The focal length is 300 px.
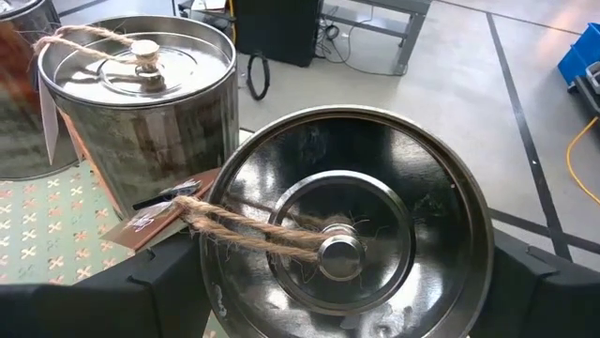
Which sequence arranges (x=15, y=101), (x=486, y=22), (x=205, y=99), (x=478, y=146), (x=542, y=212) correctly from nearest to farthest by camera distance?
(x=205, y=99) → (x=15, y=101) → (x=542, y=212) → (x=478, y=146) → (x=486, y=22)

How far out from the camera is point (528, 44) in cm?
294.9

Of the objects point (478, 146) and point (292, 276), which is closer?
point (292, 276)

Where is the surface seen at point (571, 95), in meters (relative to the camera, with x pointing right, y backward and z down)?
(2.188, -2.404, -0.618)

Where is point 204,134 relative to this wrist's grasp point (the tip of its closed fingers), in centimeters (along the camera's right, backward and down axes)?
(-4.9, -1.7, -3.4)

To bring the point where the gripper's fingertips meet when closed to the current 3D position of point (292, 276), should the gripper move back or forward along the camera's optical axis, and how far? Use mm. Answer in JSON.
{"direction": "back", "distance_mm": 25}

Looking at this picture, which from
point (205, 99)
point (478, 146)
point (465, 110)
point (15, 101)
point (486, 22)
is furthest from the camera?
point (486, 22)

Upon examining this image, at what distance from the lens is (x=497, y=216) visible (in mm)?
1418

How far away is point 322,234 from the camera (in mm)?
83

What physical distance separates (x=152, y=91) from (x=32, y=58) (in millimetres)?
85

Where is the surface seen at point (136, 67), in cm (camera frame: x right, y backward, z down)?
(-6.6, -12.4, -4.3)

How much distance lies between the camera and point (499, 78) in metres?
2.414

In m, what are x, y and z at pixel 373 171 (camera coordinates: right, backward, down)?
(0.021, -0.084, 0.000)

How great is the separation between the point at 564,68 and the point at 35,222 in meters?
3.691

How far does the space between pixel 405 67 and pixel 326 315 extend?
8.382ft

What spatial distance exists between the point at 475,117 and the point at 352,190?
226.7 cm

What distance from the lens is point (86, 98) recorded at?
10.3 cm

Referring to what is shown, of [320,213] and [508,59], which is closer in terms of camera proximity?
[320,213]

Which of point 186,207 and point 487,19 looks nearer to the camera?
point 186,207

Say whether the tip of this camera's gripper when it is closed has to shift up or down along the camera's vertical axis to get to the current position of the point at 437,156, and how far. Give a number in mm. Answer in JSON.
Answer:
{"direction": "up", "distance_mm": 23}

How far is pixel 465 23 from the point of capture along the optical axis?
3.118m

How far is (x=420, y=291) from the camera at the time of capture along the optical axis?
0.083 metres

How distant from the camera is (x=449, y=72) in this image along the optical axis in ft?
7.788

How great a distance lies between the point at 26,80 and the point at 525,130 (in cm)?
245.8

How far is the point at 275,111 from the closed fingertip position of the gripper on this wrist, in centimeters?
171.0

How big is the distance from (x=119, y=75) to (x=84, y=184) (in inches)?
4.01

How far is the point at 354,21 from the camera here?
247.2cm
